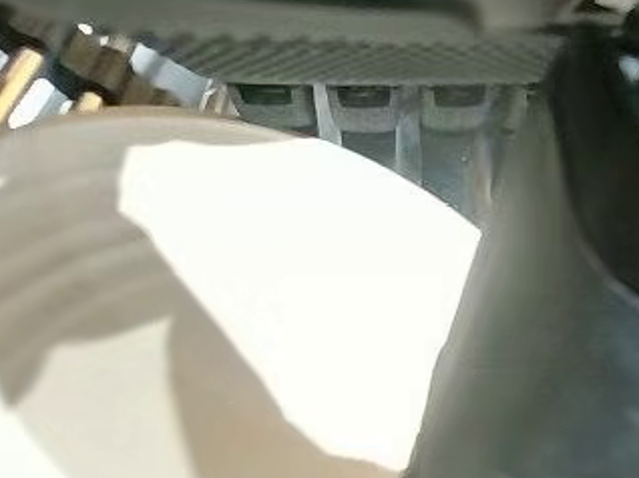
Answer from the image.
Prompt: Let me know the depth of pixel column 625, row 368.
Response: 49 mm

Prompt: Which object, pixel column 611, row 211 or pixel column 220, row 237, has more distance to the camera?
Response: Pixel column 220, row 237

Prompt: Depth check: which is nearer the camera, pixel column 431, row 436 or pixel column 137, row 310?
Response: Pixel column 431, row 436

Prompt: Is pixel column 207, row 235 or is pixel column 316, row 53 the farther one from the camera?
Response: Pixel column 207, row 235

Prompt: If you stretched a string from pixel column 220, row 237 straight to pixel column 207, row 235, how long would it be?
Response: 2 mm

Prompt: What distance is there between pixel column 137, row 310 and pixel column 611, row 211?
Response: 92 mm

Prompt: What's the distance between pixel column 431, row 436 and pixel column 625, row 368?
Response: 30 mm

